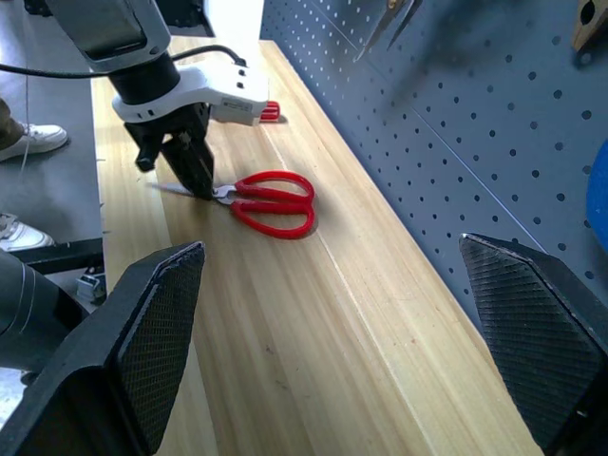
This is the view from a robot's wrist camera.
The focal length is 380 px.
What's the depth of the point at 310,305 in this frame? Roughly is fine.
Close to 32 centimetres.
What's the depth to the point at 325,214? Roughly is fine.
The camera is 40 centimetres from the point at 325,214.
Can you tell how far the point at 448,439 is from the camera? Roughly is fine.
Roughly 26 centimetres.
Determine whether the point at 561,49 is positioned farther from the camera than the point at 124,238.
No.
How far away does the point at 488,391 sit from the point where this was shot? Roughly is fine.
Somewhere near 29 centimetres.
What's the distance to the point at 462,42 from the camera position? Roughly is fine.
I'd estimate 31 centimetres.
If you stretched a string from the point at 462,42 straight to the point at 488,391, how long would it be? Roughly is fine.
Just about 29 centimetres.
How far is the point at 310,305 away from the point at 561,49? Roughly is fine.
Estimated: 25 centimetres.
